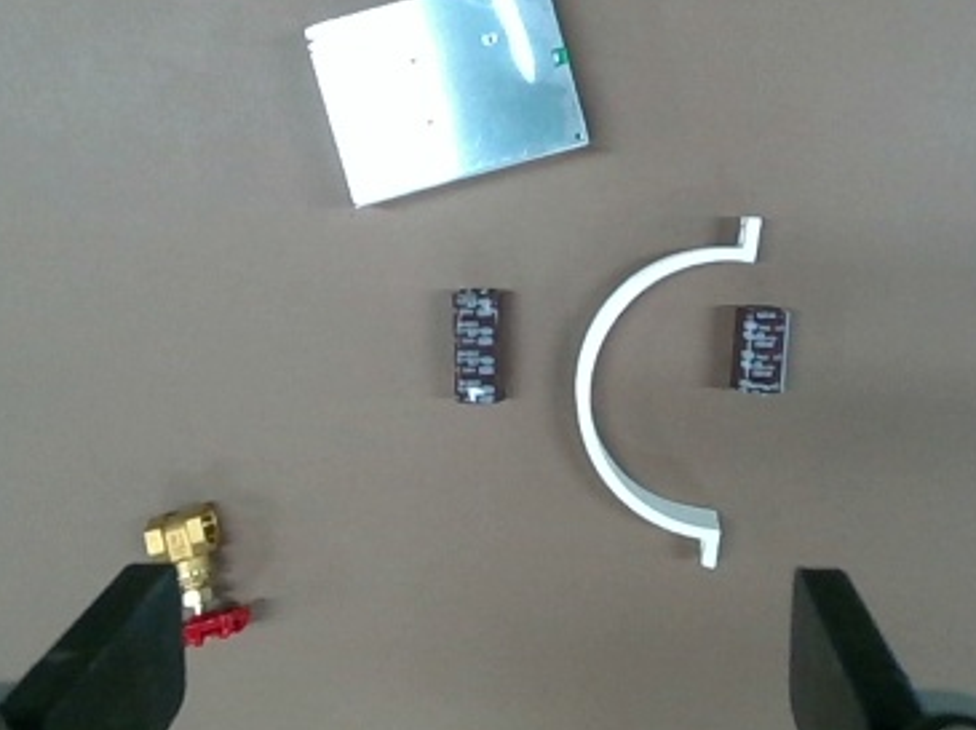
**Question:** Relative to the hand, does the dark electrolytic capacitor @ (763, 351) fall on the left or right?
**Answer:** Right

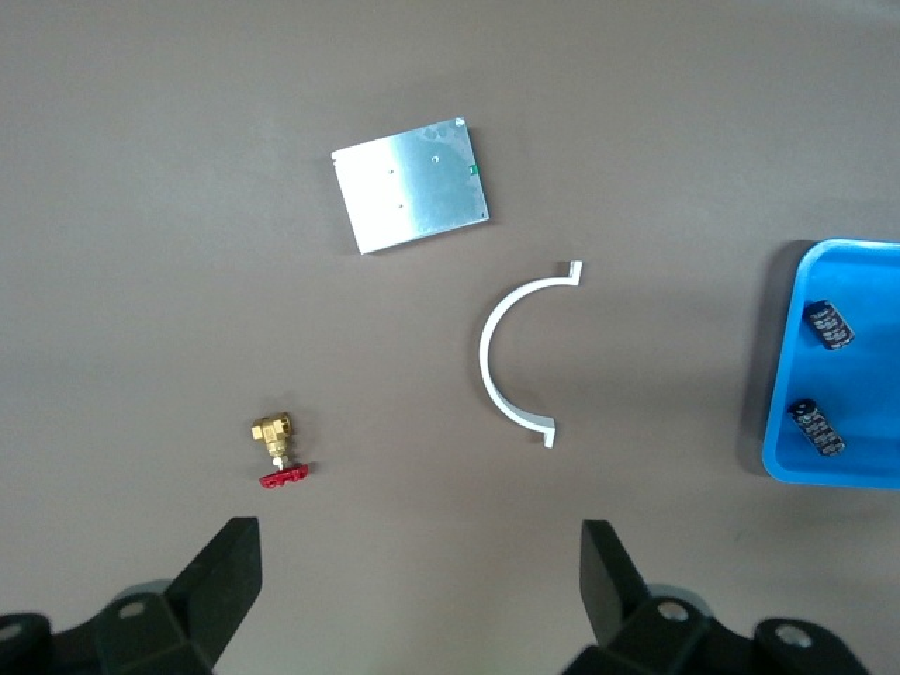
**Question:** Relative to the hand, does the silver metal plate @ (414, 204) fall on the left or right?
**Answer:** Left

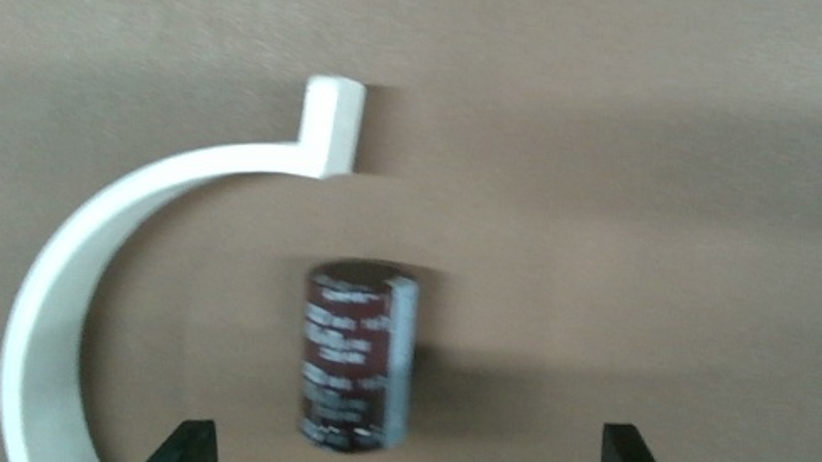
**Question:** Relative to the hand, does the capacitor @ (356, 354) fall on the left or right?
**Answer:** Left

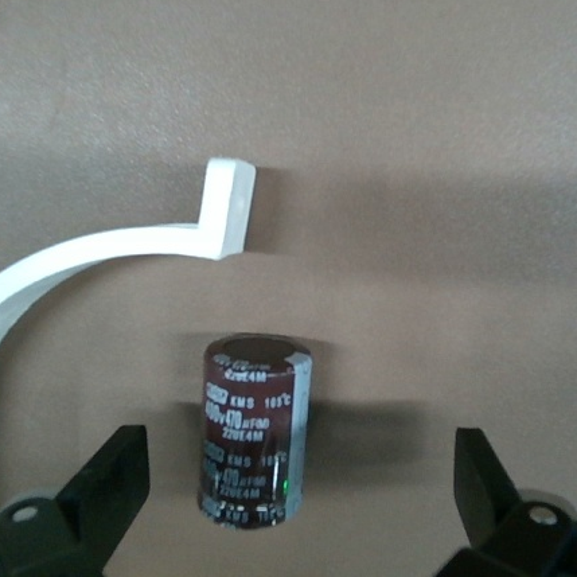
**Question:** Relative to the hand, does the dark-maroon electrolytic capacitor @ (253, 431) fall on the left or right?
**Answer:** Left

